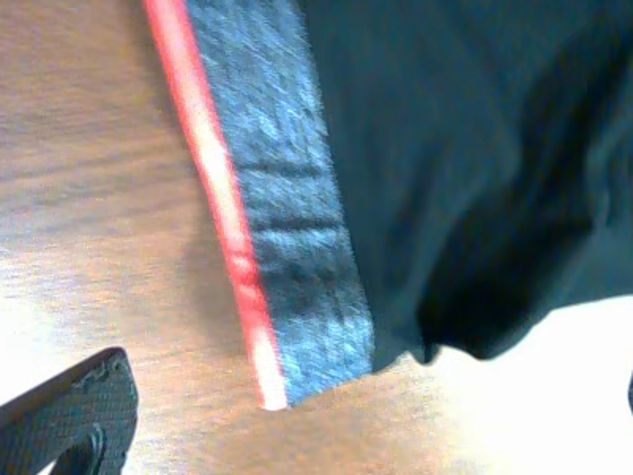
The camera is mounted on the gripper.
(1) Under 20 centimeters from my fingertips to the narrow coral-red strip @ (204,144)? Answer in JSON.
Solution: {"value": true}
